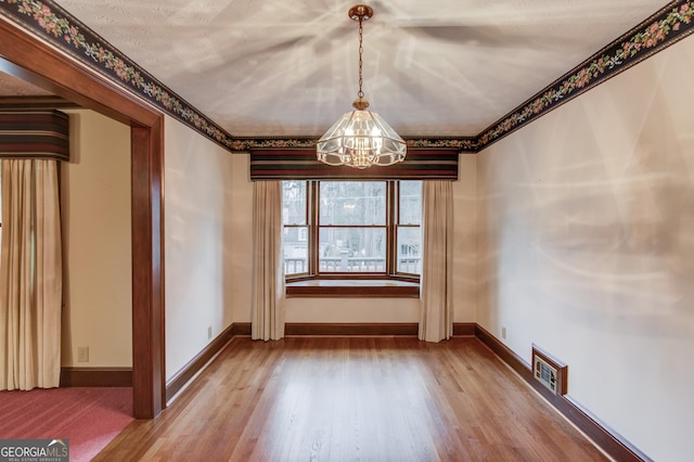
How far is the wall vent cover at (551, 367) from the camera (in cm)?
254.8
